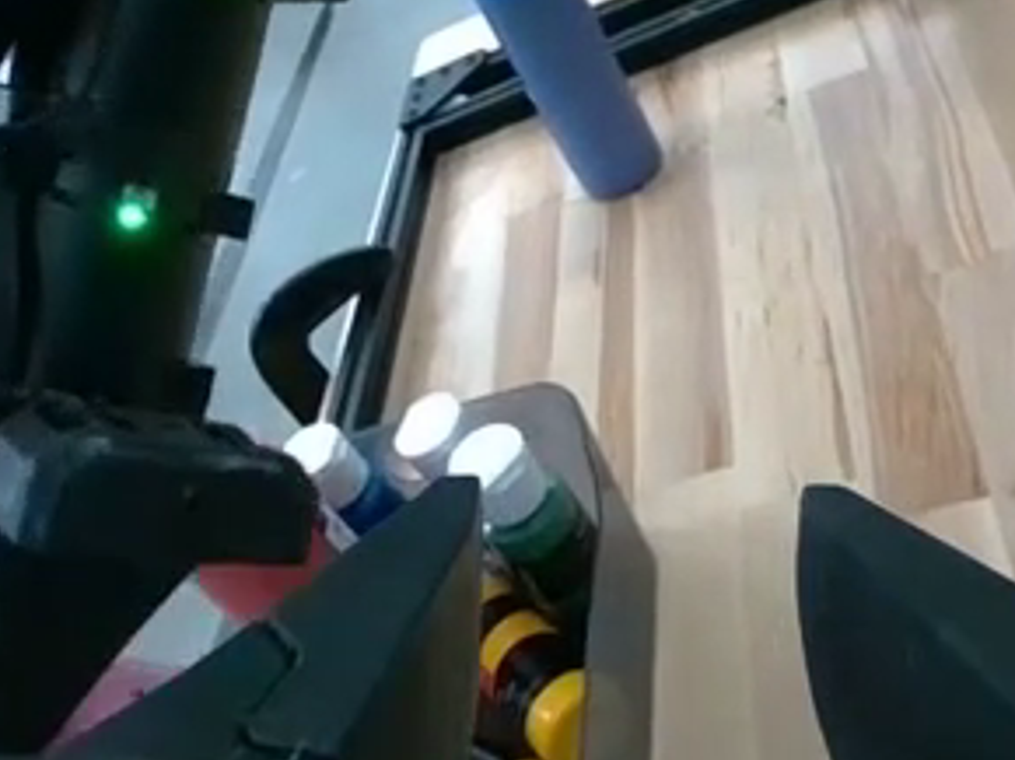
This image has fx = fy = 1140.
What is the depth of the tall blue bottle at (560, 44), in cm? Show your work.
Actual size ≈ 4.8 cm
Opposite edges: (516, 67), (601, 24)
Apparent size = √((601 − 516)² + (67 − 24)²) = 95 px
Depth = focal length × actual size / apparent size = 1140 × 4.8 / 95 = 57.6 cm
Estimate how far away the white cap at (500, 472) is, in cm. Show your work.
Actual size ≈ 3.1 cm
Opposite edges: (472, 436), (532, 513)
Apparent size = √((532 − 472)² + (513 − 436)²) = 98 px
Depth = focal length × actual size / apparent size = 1140 × 3.1 / 98 = 36.1 cm
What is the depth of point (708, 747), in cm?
37.5
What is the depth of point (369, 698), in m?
0.066
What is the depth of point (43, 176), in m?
0.235
